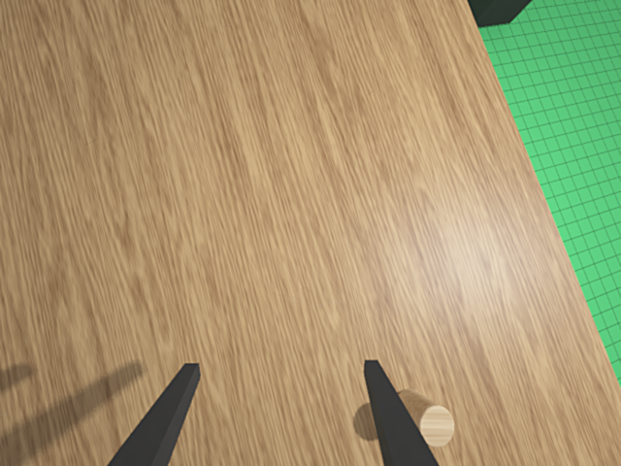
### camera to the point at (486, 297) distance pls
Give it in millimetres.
293 millimetres.

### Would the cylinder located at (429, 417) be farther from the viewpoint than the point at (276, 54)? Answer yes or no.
No.

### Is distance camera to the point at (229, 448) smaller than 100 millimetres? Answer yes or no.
No.

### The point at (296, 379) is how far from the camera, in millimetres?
251 millimetres.

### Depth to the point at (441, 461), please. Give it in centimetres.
26.0 centimetres.

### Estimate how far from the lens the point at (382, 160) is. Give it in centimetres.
29.8 centimetres.

